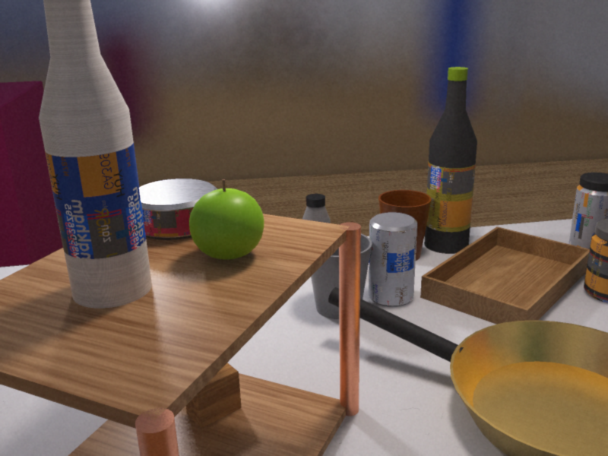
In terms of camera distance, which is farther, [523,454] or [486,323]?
[486,323]

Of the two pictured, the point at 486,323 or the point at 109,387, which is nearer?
the point at 109,387

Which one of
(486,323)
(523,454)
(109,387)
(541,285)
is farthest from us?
(541,285)

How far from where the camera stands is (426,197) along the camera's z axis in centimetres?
101.3

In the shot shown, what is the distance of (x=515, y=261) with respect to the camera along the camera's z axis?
1.000 m

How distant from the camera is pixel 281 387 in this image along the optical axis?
0.695 meters

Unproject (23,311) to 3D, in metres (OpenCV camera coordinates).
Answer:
(-0.206, 0.061, 0.454)

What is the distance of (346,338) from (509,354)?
234 mm

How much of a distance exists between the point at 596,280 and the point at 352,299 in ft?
1.473

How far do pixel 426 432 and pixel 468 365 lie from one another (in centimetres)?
10.4

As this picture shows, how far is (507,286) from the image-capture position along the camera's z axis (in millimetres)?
921

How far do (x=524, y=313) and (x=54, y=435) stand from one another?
576mm

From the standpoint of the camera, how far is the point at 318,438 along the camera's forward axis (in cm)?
61.7

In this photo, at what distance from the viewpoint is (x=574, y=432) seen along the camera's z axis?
62.5 cm

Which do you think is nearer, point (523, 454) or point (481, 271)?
point (523, 454)

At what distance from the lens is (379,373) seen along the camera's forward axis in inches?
28.87

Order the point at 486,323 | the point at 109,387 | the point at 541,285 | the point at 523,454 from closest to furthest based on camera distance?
the point at 109,387 → the point at 523,454 → the point at 486,323 → the point at 541,285

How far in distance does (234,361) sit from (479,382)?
11.52 inches

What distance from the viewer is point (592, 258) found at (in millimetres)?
873

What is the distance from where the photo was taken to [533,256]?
1.017 meters

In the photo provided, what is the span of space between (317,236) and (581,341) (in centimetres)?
37.7

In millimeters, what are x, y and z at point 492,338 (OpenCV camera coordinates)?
(224, 132, 735)

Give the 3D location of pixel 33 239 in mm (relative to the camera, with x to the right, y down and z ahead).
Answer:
(-915, 37, 2090)
